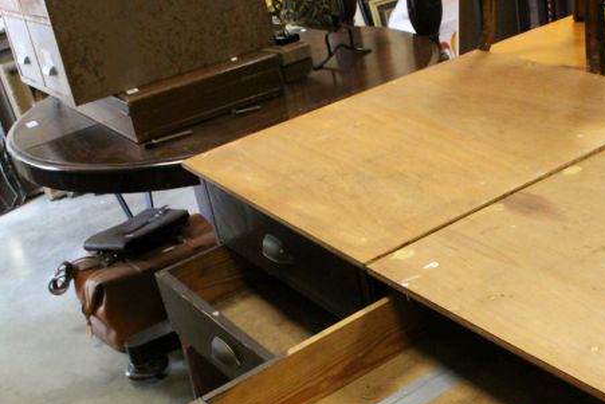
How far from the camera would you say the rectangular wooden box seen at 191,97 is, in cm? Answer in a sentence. The rectangular wooden box seen at 191,97 lies at roughly 257.6 cm from the camera.
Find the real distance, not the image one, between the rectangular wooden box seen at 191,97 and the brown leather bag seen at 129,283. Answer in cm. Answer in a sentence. Measured point to point, the rectangular wooden box seen at 191,97 and the brown leather bag seen at 129,283 are 48.2 cm apart.
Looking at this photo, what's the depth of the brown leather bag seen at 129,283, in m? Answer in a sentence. The camera sees the brown leather bag seen at 129,283 at a depth of 2.898 m.
